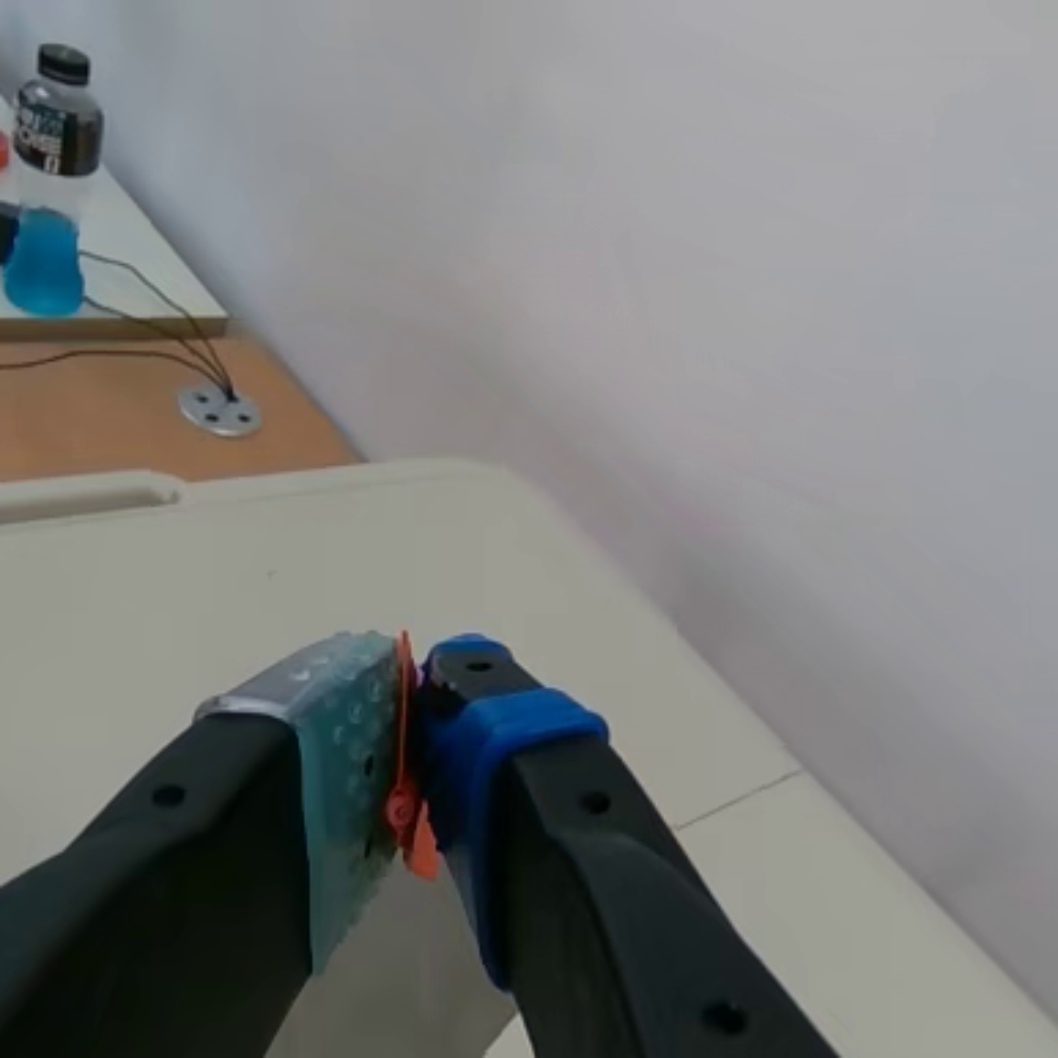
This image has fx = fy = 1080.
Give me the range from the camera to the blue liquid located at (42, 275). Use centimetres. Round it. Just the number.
95
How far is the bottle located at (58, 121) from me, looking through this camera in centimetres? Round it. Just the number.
85
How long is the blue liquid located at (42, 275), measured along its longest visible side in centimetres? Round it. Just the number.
9
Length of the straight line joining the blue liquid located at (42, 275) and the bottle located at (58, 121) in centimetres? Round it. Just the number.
14
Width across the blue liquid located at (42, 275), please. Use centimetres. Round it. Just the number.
6
